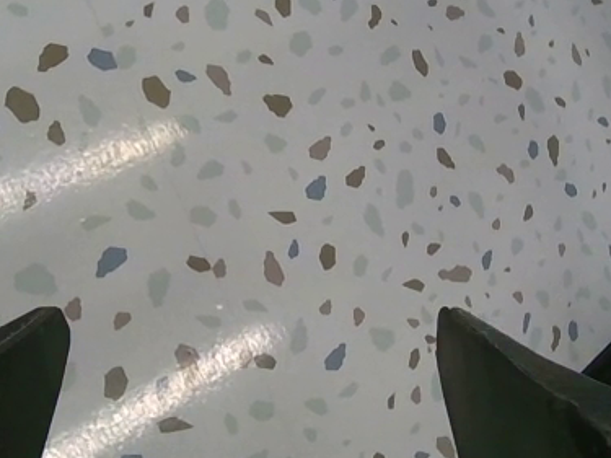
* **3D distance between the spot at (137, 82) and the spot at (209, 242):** 9.5 cm
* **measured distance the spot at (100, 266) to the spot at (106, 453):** 9.1 cm
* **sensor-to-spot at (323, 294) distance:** 38.5 cm
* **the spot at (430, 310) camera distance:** 42.8 cm
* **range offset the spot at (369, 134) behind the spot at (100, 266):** 10.6 cm
